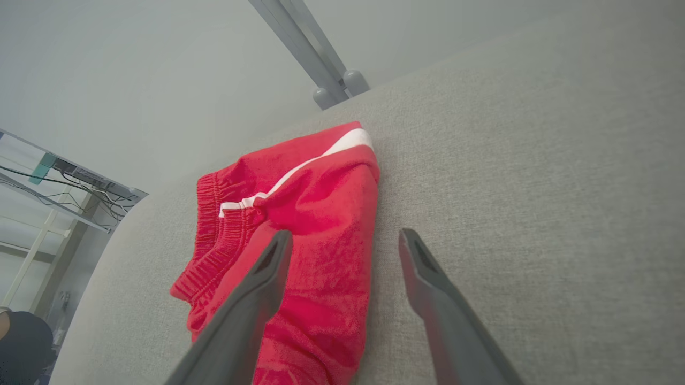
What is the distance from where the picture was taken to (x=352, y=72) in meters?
0.52

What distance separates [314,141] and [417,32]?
350 mm

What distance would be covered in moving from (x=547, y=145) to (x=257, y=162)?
0.666 feet

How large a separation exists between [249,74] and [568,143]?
0.54 m

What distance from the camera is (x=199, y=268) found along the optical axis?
188 mm

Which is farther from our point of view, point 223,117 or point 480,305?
point 223,117

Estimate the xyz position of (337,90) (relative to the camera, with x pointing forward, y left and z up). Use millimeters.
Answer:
(560, 5, 220)

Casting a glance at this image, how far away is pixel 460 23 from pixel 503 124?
1.085 feet

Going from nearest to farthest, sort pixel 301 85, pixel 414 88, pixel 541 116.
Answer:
1. pixel 541 116
2. pixel 414 88
3. pixel 301 85

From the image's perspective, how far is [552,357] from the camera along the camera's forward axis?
10.6 centimetres

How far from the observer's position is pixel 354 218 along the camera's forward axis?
14.9 cm

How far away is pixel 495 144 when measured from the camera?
0.556 ft

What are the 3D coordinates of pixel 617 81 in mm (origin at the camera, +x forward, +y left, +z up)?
(150, -171, 69)

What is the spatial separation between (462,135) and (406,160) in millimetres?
42

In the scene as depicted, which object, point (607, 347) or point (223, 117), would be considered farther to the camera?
point (223, 117)

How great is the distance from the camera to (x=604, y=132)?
0.14 m

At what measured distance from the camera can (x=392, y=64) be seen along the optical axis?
0.49 metres

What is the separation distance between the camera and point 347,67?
510mm

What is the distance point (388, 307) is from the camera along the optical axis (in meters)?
0.15

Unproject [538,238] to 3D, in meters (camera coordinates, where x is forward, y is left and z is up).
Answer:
(0.130, -0.101, -0.023)

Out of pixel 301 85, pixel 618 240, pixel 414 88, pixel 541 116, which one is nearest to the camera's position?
pixel 618 240

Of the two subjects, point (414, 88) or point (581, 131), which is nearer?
point (581, 131)

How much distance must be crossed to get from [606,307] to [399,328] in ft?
0.30
